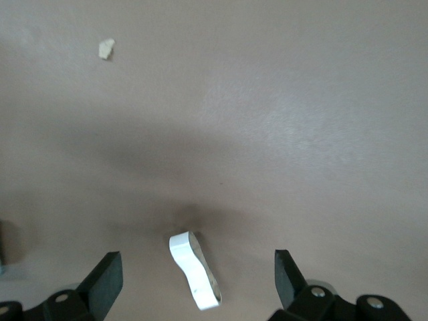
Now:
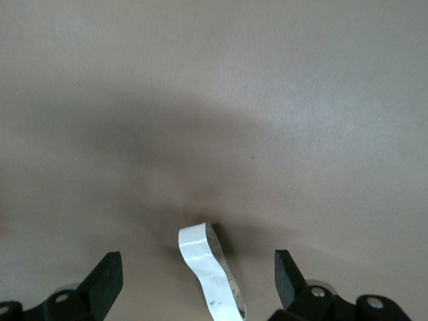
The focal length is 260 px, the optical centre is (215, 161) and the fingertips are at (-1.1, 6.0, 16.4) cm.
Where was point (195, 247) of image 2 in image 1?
[182, 249]
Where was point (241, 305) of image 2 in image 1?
[217, 293]
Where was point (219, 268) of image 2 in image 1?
[200, 265]
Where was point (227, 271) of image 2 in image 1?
[206, 267]
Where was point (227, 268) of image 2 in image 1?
[206, 265]
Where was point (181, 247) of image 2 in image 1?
[171, 249]
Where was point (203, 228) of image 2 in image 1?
[187, 236]
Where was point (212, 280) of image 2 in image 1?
[195, 274]
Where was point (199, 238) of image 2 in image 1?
[184, 242]
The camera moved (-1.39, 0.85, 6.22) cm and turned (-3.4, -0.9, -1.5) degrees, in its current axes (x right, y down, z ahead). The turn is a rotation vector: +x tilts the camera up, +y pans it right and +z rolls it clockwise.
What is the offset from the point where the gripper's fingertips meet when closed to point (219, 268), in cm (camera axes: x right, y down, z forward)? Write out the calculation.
Match in image 1: (200, 265)
Lens distortion: small
Corrected for the turn = (200, 265) rotated by (3.4, 0.9, 1.5) degrees = (202, 247)
Disparity in y = 247 - 268 = -21 px
Pixels from centre = 247 - 161 = 86 px
Depth = (focal length * move down - pixels from centre * move ahead) / disparity = (260 * 0.85 - 86 * 6.22) / (-21) = (221 - 534.92) / (-21) = -313.92 / (-21) = 14.9 cm
Right of the camera = (x - centre x) * depth / focal length = (219 - 215) * 14.9 / 260 = 0.2 cm
Down from the camera = (y - centre y) * depth / focal length = (268 - 161) * 14.9 / 260 = 6.1 cm
Offset = (right, down, depth) - fingertips = (0.2, 6.1, 14.9) - (-1.1, 6.0, 16.4) = (1.3, 0.1, -1.5) cm
Between the fingers? yes
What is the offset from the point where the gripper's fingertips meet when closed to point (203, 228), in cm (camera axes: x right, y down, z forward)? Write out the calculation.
Match in image 1: (187, 236)
Lens distortion: small
Corrected for the turn = (187, 236) rotated by (3.4, 0.9, 1.5) degrees = (190, 219)
Disparity in x = 190 - 203 = -13 px
Pixels from centre = 190 - 215 = -25 px
Depth = (focal length * move right - pixels from centre * move ahead) / disparity = (260 * (-1.39) - (-25) * 6.22) / (-13) = (-361.4 - (-155.5)) / (-13) = -205.9 / (-13) = 15.8 cm
Right of the camera = (x - centre x) * depth / focal length = (203 - 215) * 15.8 / 260 = -0.7 cm
Down from the camera = (y - centre y) * depth / focal length = (228 - 161) * 15.8 / 260 = 4.1 cm
Offset = (right, down, depth) - fingertips = (-0.7, 4.1, 15.8) - (-1.1, 6.0, 16.4) = (0.4, -1.9, -0.6) cm
Between the fingers? no
